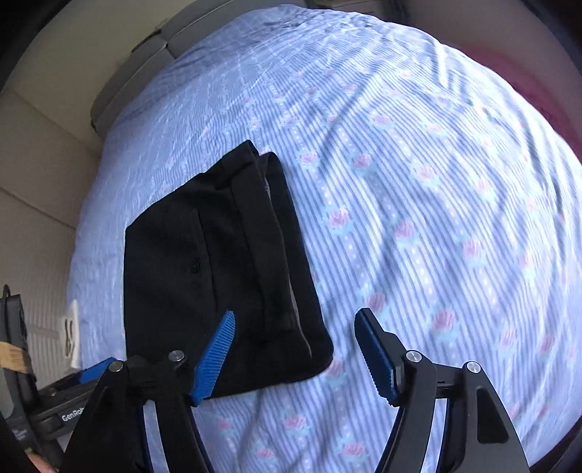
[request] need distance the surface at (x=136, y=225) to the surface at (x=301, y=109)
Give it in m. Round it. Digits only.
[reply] 0.32
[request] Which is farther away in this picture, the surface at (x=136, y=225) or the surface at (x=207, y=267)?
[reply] surface at (x=136, y=225)
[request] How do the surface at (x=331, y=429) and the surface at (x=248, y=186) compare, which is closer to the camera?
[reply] surface at (x=331, y=429)
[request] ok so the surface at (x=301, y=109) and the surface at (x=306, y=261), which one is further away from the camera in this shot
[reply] surface at (x=301, y=109)
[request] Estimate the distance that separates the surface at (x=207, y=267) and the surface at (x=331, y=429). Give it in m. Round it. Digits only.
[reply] 0.21
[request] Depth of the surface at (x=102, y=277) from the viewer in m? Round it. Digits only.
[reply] 0.40
